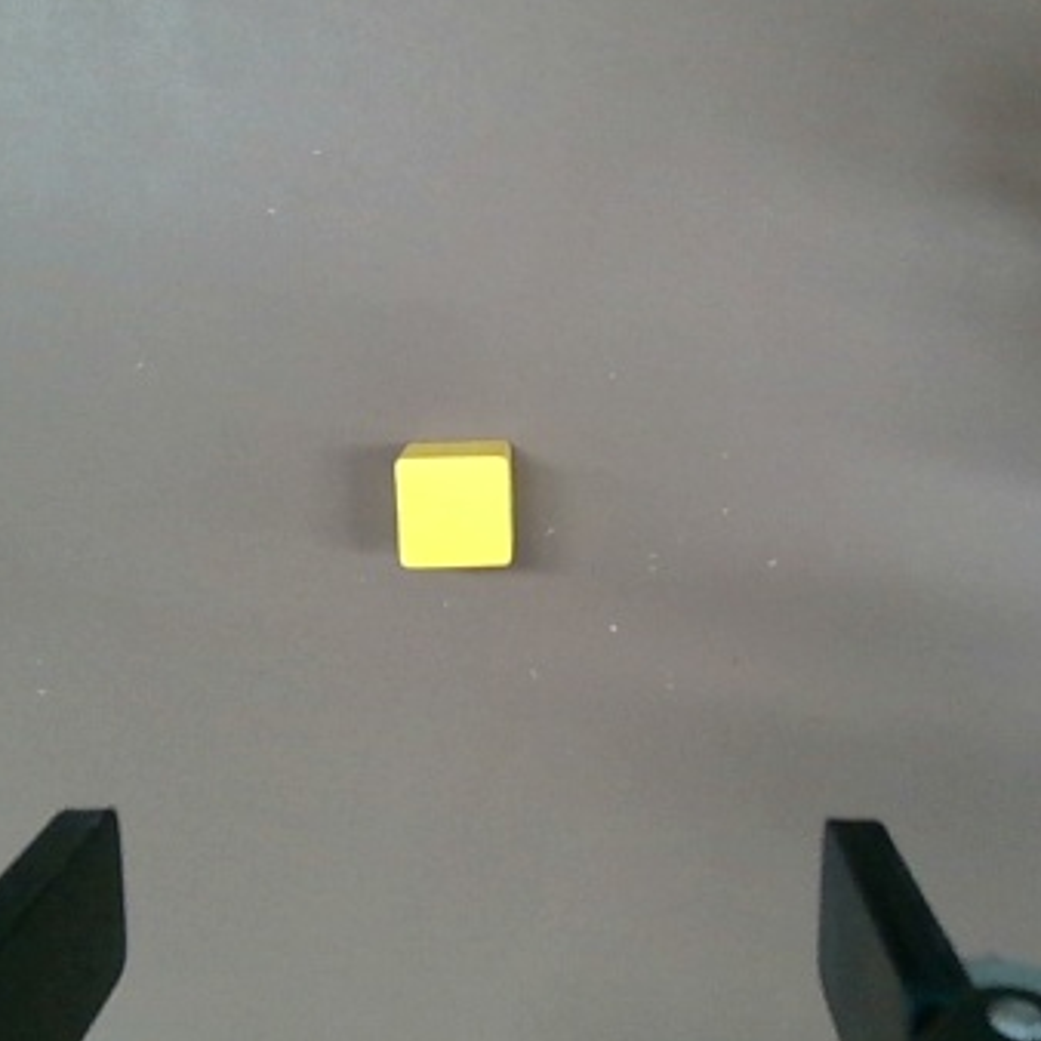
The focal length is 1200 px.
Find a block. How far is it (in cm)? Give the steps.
Position in the image: (454, 485)
Edges: (451, 445), (457, 568)
Size in pixels = √((457 − 451)² + (568 − 445)²) = 123 px
Real size ≈ 5.4 cm
Depth = focal length × real size / size in pixels = 1200 × 5.4 / 123 = 52.7 cm
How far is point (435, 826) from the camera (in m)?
0.60
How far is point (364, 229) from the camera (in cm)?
55.9
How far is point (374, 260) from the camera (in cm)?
56.0
